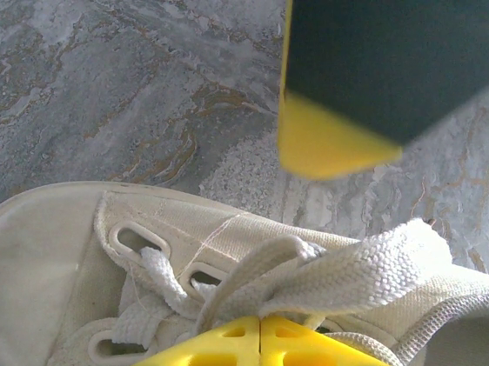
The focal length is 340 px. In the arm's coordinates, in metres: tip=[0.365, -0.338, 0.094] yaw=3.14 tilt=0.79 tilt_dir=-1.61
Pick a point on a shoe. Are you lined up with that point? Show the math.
Shoe: pixel (97, 276)
Spot straight below the gripper: (253, 335)
Offset right in the picture ≈ -0.056 m
Offset up in the picture ≈ 0.020 m
Picture right, in the arm's axes = (cos(yaw), sin(yaw)) = (cos(3.14), sin(3.14)) = (-1.000, 0.002)
Picture up, in the arm's axes = (-sin(yaw), cos(yaw)) = (-0.002, -1.000)
Move = offset right × picture right + offset up × picture up = -0.056 × (-1.000, 0.002) + 0.020 × (-0.002, -1.000) = (0.056, -0.020) m
Target = tip + move = (0.365, -0.338) + (0.056, -0.020) = (0.421, -0.358) m
Length of the move = √(0.056² + (-0.020)²) = 0.059 m
Lined up (within 0.02 m)? 0.059 ≥ 0.02, so no
